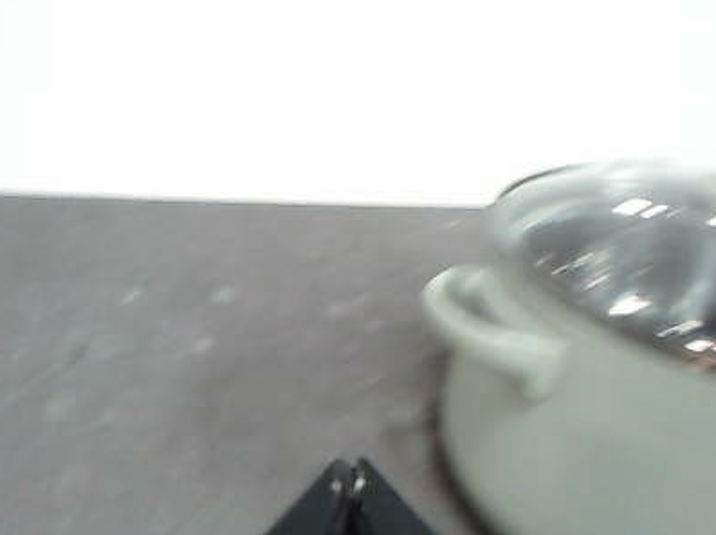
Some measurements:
what's the real distance point (422, 53) to point (592, 33)
Report lengths in cm.
=> ~16.5 centimeters.
From this vantage point, how far off is point (422, 53) in cm?
=> ~77.2 centimeters.
Which one is closer to the lens, point (374, 508) or point (659, 472), in this image?
=> Point (374, 508).
What's the depth of point (386, 81) in this frame in cm?
=> ~77.7 centimeters.
